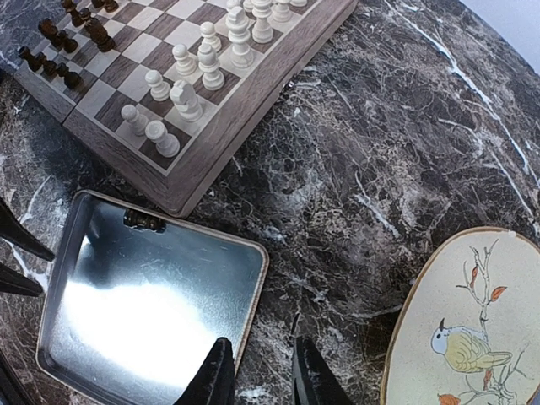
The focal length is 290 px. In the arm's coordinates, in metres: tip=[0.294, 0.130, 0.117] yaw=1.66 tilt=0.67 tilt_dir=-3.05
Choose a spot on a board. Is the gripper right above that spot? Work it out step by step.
Board: pixel (145, 29)
Going straight down, the gripper lands at: (264, 309)
Error right in the picture ≈ -0.113 m
Error up in the picture ≈ 0.244 m
Picture right, in the arm's axes = (cos(yaw), sin(yaw)) = (cos(1.66), sin(1.66)) = (-0.089, 0.996)
Picture up, in the arm's axes = (-sin(yaw), cos(yaw)) = (-0.996, -0.089)
Move = error right · picture right + error up · picture up = -0.113 · (-0.089, 0.996) + 0.244 · (-0.996, -0.089) = (-0.233, -0.134) m
Target = tip + move = (0.294, 0.130) + (-0.233, -0.134) = (0.061, -0.004) m
Length of the move = √((-0.233)² + (-0.134)²) = 0.269 m
Lined up (within 0.02 m)? 0.269 ≥ 0.02, so no
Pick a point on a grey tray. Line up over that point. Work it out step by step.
Grey tray: pixel (141, 301)
Going straight down, the gripper lands at: (264, 309)
Error right in the picture ≈ -0.095 m
Error up in the picture ≈ 0.001 m
Picture right, in the arm's axes = (cos(yaw), sin(yaw)) = (cos(1.66), sin(1.66)) = (-0.089, 0.996)
Picture up, in the arm's axes = (-sin(yaw), cos(yaw)) = (-0.996, -0.089)
Move = error right · picture right + error up · picture up = -0.095 · (-0.089, 0.996) + 0.001 · (-0.996, -0.089) = (0.007, -0.095) m
Target = tip + move = (0.294, 0.130) + (0.007, -0.095) = (0.301, 0.035) m
Length of the move = √(0.007² + (-0.095)²) = 0.095 m
Lined up before the move (within 0.02 m)? 0.095 ≥ 0.02, so no
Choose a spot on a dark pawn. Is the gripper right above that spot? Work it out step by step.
Dark pawn: pixel (72, 79)
Going straight down, the gripper lands at: (264, 309)
Error right in the picture ≈ -0.175 m
Error up in the picture ≈ 0.188 m
Picture right, in the arm's axes = (cos(yaw), sin(yaw)) = (cos(1.66), sin(1.66)) = (-0.089, 0.996)
Picture up, in the arm's axes = (-sin(yaw), cos(yaw)) = (-0.996, -0.089)
Move = error right · picture right + error up · picture up = -0.175 · (-0.089, 0.996) + 0.188 · (-0.996, -0.089) = (-0.172, -0.191) m
Target = tip + move = (0.294, 0.130) + (-0.172, -0.191) = (0.122, -0.061) m
Length of the move = √((-0.172)² + (-0.191)²) = 0.257 m
Lined up (within 0.02 m)? 0.257 ≥ 0.02, so no
